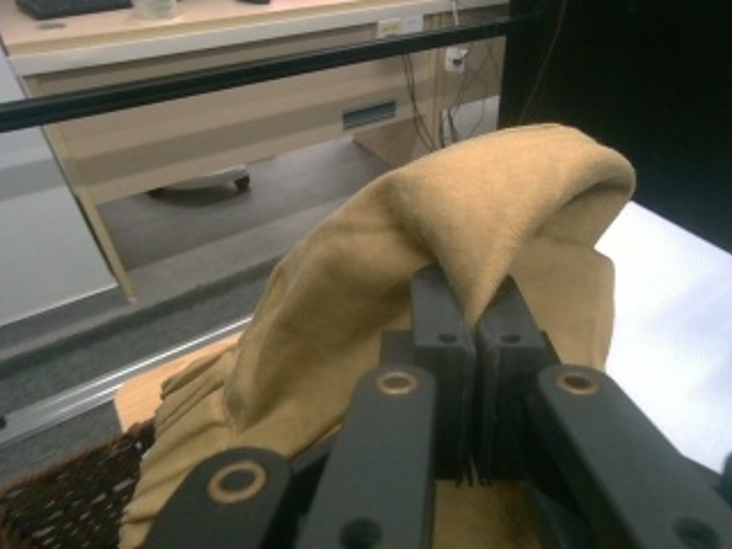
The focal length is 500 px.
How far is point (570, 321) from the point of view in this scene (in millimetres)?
130

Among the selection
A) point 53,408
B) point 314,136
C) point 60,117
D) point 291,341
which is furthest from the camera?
point 314,136

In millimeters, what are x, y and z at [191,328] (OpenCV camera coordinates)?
(-519, 161, 1533)

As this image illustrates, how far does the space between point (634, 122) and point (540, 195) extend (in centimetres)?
161.7

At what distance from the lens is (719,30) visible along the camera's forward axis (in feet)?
3.757

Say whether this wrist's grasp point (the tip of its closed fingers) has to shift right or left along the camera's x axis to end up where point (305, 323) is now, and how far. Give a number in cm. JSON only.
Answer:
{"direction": "left", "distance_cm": 3.5}

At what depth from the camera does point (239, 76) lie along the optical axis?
1.079 metres

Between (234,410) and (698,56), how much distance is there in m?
1.518

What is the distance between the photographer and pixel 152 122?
139.6 centimetres

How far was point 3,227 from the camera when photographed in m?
1.311

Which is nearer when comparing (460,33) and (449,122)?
(460,33)

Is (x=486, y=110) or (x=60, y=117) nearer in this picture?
(x=60, y=117)

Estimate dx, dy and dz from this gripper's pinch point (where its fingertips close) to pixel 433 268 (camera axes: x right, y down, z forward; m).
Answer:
(-0.004, -0.009, 0.002)

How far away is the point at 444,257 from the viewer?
102 mm

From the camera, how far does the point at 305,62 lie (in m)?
1.127

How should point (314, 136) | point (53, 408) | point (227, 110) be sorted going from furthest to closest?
1. point (314, 136)
2. point (227, 110)
3. point (53, 408)

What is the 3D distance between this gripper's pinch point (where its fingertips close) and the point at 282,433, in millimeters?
58

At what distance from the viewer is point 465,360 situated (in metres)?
0.079

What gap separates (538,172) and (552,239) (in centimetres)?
3.5

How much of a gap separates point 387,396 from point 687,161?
5.231 ft

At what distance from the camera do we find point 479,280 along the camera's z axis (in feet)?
0.304

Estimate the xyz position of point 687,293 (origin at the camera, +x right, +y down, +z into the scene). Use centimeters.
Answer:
(43.1, 2.6, 62.9)

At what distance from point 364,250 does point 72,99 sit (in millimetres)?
1053

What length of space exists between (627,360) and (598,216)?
19.21 inches

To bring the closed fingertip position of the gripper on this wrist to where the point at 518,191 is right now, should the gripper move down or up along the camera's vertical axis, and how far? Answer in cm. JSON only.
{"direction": "up", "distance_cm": 2.5}

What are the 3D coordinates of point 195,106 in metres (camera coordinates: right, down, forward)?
(-0.473, -0.471, 1.430)

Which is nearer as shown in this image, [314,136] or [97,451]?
[97,451]
